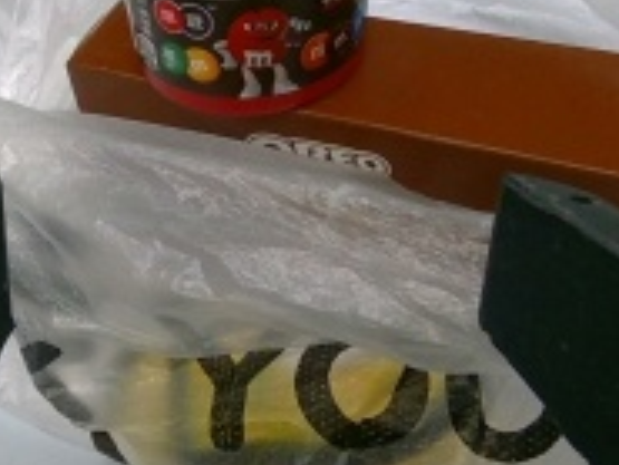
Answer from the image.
**Question:** Which one's nearer, pixel (533, 65) or pixel (132, 329)?
**Answer:** pixel (132, 329)

**Question:** Given pixel (607, 125) and pixel (332, 326), return the one closer to the camera.
**Answer:** pixel (332, 326)

**Question:** Which is the closer of the two, pixel (510, 125) or pixel (48, 369)?
**Answer:** pixel (48, 369)

**Question:** Need depth of pixel (373, 302) from the camera. I need it in millimeters. No need to be exact. Leave out the unit.
**Answer:** 122

**Question:** How far off is pixel (132, 329) from pixel (533, 65)? I need it in millimeters. No need to be exact. Leave out the unit.
**Answer:** 131

